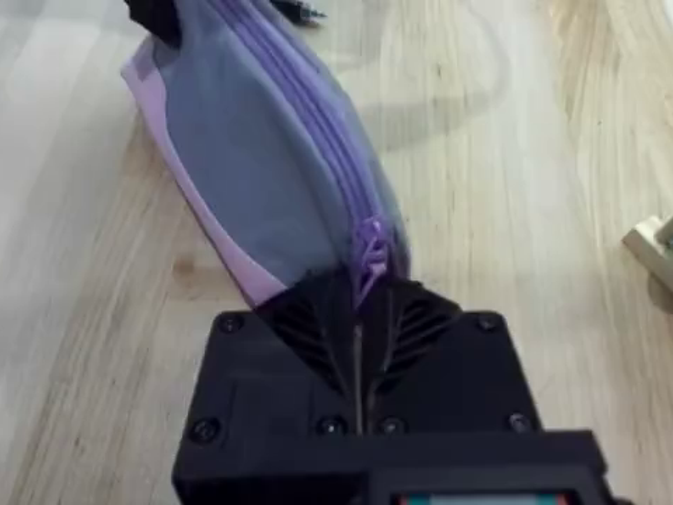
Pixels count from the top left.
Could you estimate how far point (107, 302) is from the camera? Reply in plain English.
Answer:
The range from the camera to point (107, 302) is 268 millimetres.
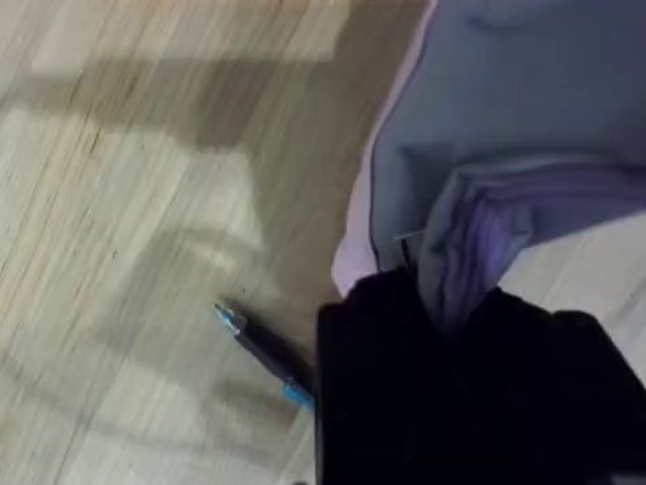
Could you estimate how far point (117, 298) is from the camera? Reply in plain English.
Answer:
The range from the camera to point (117, 298) is 230 millimetres.
